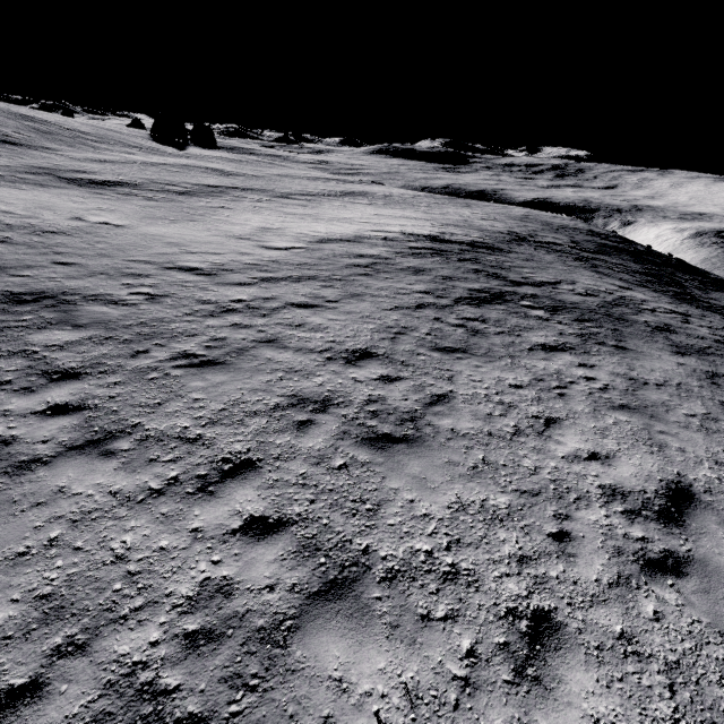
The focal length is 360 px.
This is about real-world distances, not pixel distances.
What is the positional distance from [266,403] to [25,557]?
3547 millimetres

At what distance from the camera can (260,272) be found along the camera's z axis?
12.9 metres

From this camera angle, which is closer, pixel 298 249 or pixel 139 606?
pixel 139 606

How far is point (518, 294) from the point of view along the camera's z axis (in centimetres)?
1463

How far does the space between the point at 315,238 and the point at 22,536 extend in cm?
1676

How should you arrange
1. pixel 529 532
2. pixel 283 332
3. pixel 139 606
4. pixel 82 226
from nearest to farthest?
pixel 139 606
pixel 529 532
pixel 283 332
pixel 82 226

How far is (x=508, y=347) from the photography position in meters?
10.0

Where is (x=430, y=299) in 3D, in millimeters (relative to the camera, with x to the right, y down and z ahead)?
(2357, -2163, 12469)

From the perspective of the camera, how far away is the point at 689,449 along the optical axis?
23.2 feet

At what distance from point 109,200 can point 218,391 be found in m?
20.6

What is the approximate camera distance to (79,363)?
705 centimetres

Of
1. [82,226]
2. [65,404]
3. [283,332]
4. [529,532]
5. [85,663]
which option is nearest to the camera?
[85,663]

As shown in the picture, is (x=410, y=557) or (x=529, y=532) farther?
(x=529, y=532)

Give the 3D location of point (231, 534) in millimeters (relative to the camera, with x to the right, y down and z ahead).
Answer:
(-1573, 2078, 4359)

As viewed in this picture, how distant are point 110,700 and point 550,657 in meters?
4.02

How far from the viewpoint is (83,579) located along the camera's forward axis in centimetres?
376

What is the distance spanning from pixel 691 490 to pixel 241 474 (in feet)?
23.8

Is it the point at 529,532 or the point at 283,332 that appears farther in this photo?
the point at 283,332

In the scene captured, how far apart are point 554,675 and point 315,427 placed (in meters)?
4.24

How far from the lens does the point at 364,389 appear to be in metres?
7.30

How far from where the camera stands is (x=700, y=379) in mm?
10312

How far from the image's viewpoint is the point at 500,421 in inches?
274

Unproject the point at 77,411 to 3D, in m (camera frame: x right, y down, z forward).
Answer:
(-4.65, 0.80, 5.91)
